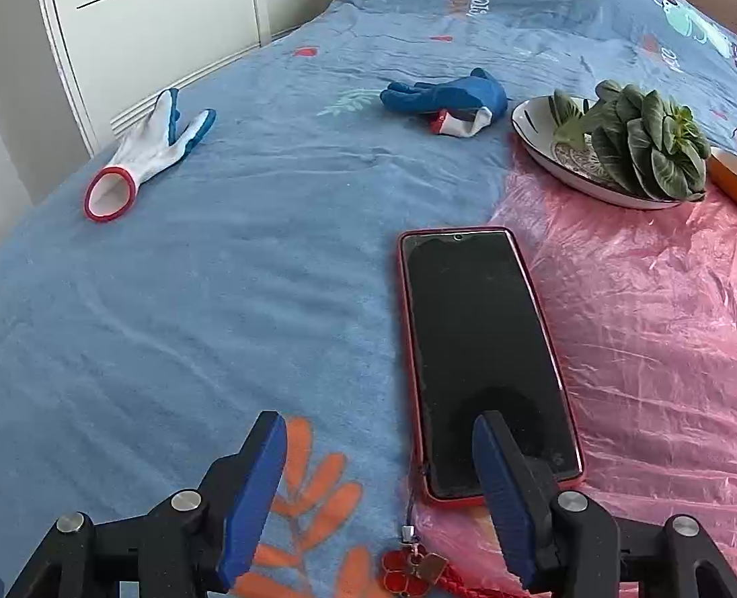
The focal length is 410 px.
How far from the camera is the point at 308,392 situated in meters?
0.190

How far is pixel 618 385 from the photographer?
0.583ft

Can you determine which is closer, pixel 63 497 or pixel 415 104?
pixel 63 497

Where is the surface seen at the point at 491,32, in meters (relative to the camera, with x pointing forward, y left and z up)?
(0.672, -0.241, 0.533)

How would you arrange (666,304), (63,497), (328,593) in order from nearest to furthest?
(328,593), (63,497), (666,304)

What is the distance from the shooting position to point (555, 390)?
17.9 cm

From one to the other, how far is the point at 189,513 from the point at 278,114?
422 millimetres

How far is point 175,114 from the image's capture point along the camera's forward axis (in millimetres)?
400

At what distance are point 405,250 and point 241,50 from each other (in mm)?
1186

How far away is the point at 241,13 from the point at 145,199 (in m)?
1.066

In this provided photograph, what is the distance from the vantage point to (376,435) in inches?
6.92

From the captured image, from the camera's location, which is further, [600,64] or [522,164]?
[600,64]

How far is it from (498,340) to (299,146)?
250mm

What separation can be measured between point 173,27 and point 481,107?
94.1cm

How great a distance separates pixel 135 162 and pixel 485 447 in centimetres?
38.9

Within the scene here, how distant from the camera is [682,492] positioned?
0.443ft

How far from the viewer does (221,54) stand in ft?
3.295

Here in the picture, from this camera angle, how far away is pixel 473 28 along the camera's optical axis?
0.697 meters

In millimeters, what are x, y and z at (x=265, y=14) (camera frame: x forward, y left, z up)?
(1106, 343, 949)

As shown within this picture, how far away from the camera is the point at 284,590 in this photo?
13.2cm

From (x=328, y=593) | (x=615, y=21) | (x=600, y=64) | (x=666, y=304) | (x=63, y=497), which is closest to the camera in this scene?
(x=328, y=593)

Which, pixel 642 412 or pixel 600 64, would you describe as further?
pixel 600 64

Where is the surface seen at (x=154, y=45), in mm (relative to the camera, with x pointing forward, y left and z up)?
(777, 528, 630)
